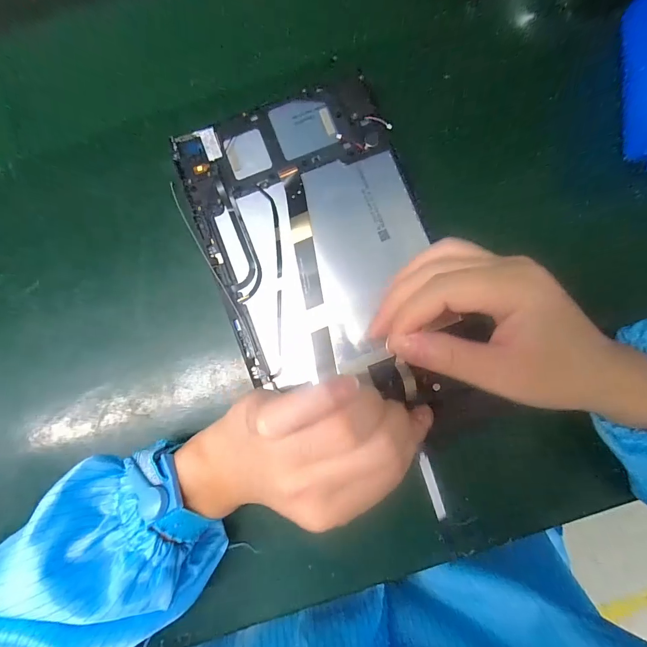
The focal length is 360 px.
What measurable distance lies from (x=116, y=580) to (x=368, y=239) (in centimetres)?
24.5

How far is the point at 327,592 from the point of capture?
252 millimetres

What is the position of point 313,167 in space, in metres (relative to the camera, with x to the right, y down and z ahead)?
(-0.007, -0.111, 0.255)

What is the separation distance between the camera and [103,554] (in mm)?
192

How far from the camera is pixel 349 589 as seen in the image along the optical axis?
25.2 cm

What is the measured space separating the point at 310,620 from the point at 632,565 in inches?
39.88

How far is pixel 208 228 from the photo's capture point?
10.07 inches

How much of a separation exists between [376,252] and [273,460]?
0.508 ft

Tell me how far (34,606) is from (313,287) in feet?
0.718

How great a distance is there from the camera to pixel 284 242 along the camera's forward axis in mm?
247

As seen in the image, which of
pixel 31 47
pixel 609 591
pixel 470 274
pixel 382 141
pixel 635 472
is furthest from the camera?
pixel 609 591

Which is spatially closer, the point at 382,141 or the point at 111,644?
the point at 111,644

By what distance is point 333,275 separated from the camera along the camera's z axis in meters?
0.251

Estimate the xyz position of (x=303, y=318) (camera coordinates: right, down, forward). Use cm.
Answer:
(-1.4, -0.3, 24.7)

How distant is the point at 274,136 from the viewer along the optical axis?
0.260 meters

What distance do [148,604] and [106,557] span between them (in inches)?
1.30

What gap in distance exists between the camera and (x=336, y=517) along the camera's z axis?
0.164 meters

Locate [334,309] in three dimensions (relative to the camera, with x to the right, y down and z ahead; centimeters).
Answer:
(0.7, -1.0, 24.8)

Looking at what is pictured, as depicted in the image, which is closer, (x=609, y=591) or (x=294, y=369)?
(x=294, y=369)

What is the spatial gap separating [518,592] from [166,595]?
21.5 cm

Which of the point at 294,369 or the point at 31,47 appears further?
the point at 31,47

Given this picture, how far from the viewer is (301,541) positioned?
10.09 inches

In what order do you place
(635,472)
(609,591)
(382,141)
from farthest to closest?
(609,591), (382,141), (635,472)
